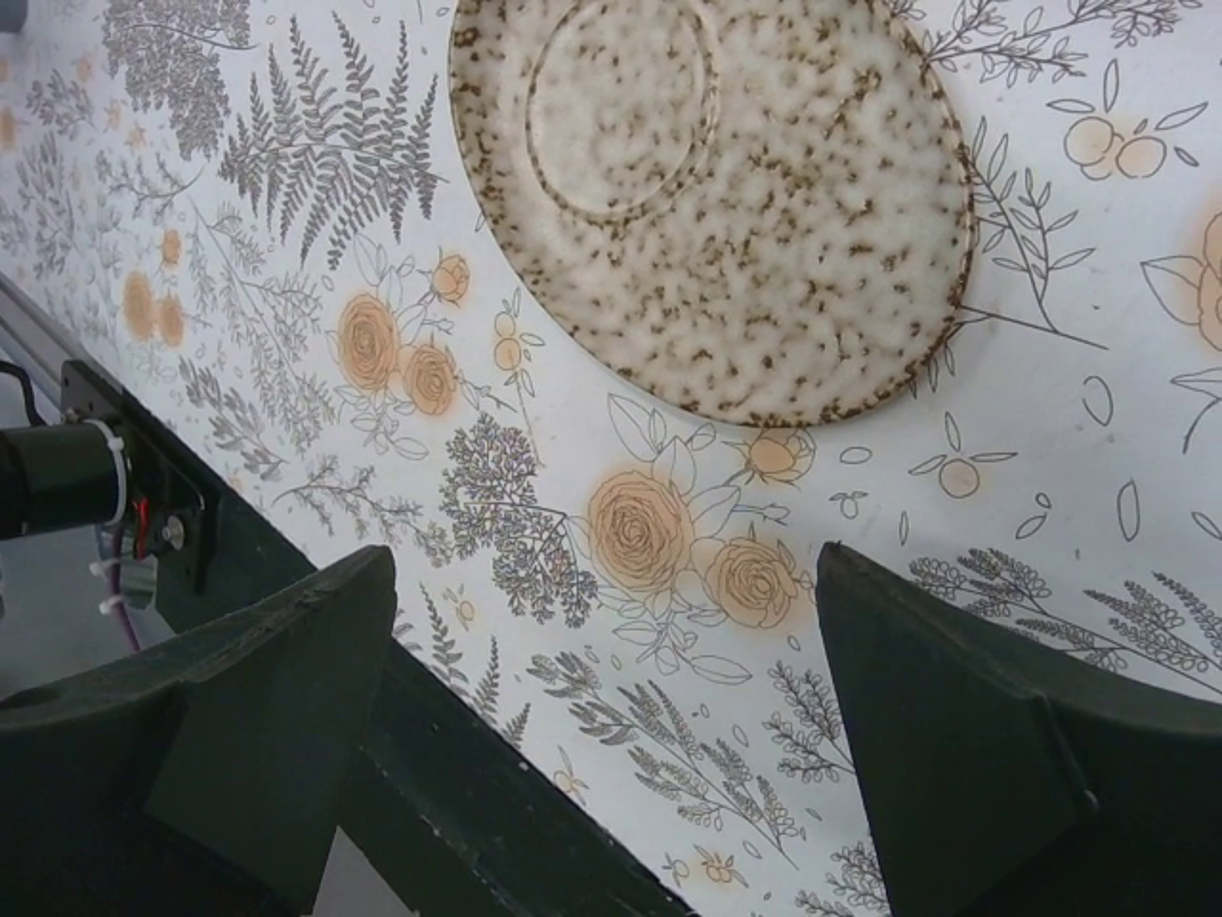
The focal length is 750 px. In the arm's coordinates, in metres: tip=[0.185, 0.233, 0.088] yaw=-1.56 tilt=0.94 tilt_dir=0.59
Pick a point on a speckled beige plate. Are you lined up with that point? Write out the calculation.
Speckled beige plate: at (722, 186)
Where the gripper would land, going straight down: (773, 507)
Error right in the image ≈ -0.013 m
Error up in the image ≈ 0.087 m
Image right, in the arm's axes = (cos(yaw), sin(yaw)) = (cos(-1.56), sin(-1.56)) = (0.011, -1.000)
Image up, in the arm's axes = (-sin(yaw), cos(yaw)) = (1.000, 0.011)
Move = error right × image right + error up × image up = -0.013 × (0.011, -1.000) + 0.087 × (1.000, 0.011) = (0.087, 0.014) m
Target = tip + move = (0.185, 0.233) + (0.087, 0.014) = (0.272, 0.247) m
Length of the move = √(0.087² + 0.014²) = 0.088 m
Lined up (within 0.02 m)? 0.088 ≥ 0.02, so no
